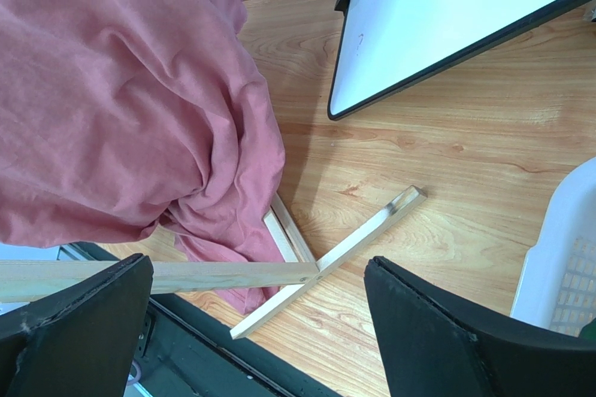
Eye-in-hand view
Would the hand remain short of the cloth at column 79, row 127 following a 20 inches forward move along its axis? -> no
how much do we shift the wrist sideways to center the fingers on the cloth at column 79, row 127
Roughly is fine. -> left: 7 inches
